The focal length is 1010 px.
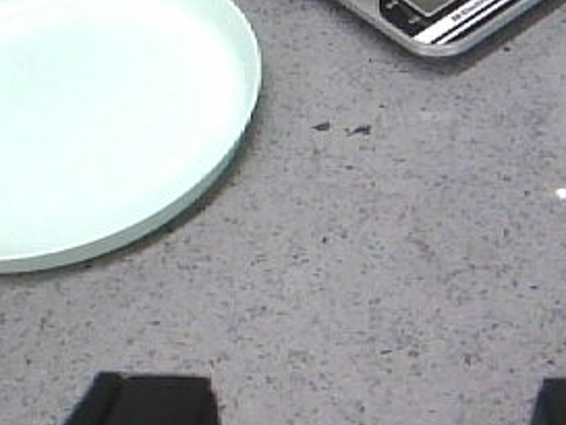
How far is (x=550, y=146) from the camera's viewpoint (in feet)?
1.343

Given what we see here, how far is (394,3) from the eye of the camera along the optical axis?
44.6cm

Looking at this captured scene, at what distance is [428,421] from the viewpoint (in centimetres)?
33.6

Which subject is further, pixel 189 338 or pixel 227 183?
pixel 227 183

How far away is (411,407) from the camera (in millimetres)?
340

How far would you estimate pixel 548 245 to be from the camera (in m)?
0.377

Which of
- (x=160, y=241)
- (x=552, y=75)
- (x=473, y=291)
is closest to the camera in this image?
(x=473, y=291)

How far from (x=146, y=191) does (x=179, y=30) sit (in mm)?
98

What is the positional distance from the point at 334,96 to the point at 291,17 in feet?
0.196

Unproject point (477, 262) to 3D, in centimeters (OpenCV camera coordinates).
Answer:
(7.3, 1.9, 37.6)

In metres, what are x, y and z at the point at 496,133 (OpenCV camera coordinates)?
(0.089, -0.033, 0.417)

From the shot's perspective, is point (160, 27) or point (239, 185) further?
point (160, 27)

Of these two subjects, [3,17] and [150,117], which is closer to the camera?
[150,117]

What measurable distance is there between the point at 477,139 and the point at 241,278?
0.116 metres

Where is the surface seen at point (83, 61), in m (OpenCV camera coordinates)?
(-0.089, -0.068, 0.468)

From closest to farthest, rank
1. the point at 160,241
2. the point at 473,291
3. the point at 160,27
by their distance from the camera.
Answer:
the point at 473,291, the point at 160,241, the point at 160,27

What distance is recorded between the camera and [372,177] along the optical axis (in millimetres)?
409

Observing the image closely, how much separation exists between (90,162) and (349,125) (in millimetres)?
108

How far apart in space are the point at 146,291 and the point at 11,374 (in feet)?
0.178

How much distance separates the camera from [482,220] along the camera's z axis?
388 millimetres

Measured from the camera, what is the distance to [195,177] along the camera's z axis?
1.294 feet

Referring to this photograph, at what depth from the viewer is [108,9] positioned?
48.8 centimetres

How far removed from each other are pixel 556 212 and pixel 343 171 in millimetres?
87
